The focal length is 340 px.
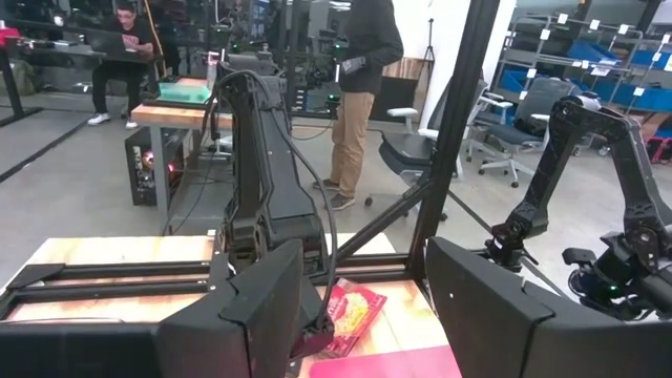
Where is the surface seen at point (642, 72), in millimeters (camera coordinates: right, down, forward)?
(3612, -1419, 3998)

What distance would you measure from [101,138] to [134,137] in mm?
1835

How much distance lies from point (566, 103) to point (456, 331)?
71.6 centimetres

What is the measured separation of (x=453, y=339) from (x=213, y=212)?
95.46 inches

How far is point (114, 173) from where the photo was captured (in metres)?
2.956

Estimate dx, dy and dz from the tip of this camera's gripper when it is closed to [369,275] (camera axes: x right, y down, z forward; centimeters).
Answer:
(5.5, 15.7, 61.1)

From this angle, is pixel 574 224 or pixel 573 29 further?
pixel 573 29

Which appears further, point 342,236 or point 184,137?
point 184,137

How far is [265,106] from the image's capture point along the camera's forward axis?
0.422 meters

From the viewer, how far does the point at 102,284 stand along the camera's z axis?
2.037 ft

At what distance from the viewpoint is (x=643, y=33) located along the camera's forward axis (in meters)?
3.993

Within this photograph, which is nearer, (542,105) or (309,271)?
(309,271)

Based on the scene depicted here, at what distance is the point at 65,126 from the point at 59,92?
113.2 centimetres

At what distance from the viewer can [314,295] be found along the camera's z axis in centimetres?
38.7

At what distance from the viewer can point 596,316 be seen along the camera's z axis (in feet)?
0.195

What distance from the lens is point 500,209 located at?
3.155m

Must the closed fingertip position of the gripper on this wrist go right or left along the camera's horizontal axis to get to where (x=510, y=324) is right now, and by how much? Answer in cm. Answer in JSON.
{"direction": "right", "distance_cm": 2.3}

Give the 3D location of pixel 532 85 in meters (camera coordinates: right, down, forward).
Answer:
(2.149, -1.179, 3.721)

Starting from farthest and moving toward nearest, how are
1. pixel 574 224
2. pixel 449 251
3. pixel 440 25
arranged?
pixel 440 25
pixel 574 224
pixel 449 251

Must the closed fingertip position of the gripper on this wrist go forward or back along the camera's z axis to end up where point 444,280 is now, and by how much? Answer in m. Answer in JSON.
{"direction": "back", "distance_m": 0.018}

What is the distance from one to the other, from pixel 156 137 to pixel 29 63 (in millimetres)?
4098

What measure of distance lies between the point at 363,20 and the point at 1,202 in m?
2.762

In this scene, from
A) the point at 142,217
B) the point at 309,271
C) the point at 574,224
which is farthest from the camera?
the point at 574,224

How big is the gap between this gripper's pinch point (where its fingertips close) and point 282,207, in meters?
0.291

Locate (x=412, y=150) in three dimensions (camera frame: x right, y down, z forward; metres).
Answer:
(0.555, -0.313, 2.558)

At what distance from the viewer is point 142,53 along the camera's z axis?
4059 millimetres

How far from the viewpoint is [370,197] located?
283.1 cm
